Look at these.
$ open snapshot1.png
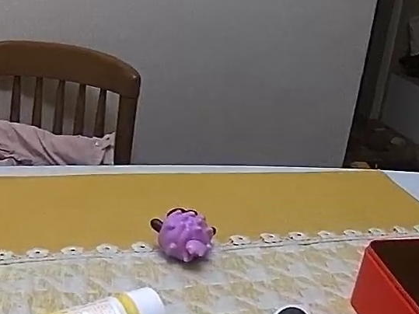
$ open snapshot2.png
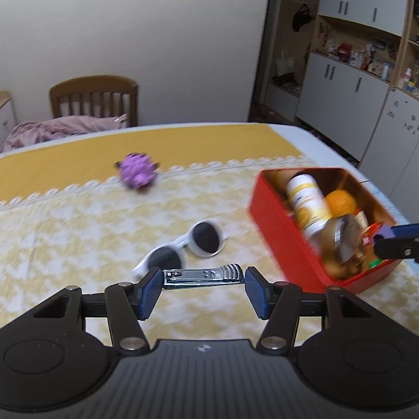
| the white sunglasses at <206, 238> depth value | 280mm. |
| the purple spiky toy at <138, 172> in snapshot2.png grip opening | 52mm. |
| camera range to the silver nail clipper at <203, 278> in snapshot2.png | 153mm. |
